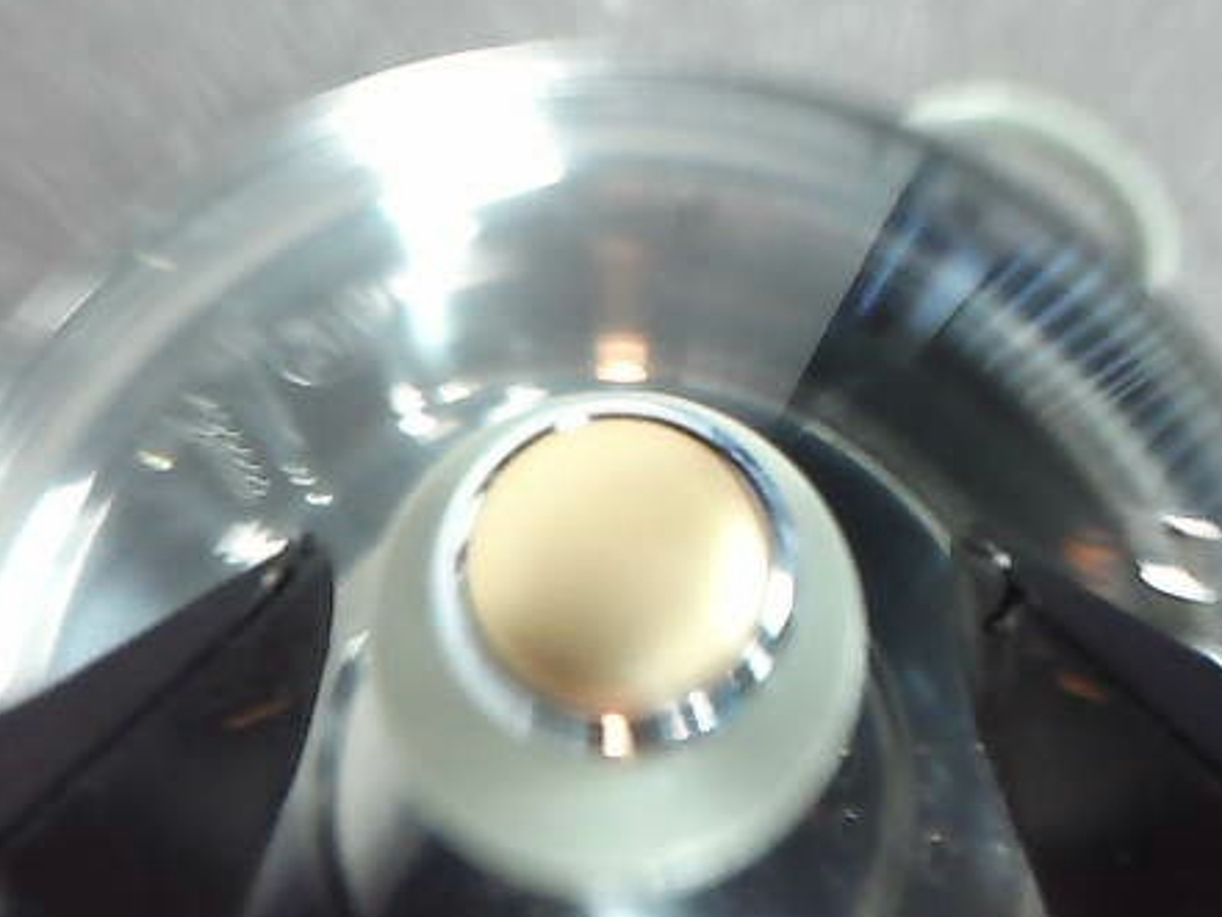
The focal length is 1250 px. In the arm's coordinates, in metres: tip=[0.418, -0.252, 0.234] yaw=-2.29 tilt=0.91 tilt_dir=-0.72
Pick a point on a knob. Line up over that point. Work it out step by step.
Knob: at (613, 660)
Where the gripper would land: (641, 648)
Gap right in the image ≈ -0.004 m
Gap up in the image ≈ -0.001 m
Image right, in the arm's axes = (cos(yaw), sin(yaw)) = (cos(-2.29), sin(-2.29)) = (-0.659, -0.752)
Image up, in the arm's axes = (-sin(yaw), cos(yaw)) = (0.752, -0.659)
Move = gap right × image right + gap up × image up = -0.004 × (-0.659, -0.752) + (-0.001) × (0.752, -0.659) = (0.002, 0.004) m
New position = tip + move = (0.418, -0.252) + (0.002, 0.004) = (0.420, -0.248) m
Distance to move = √(0.002² + 0.004²) = 0.004 m
Lined up to begin with (within 0.02 m)? 0.004 < 0.02, so yes
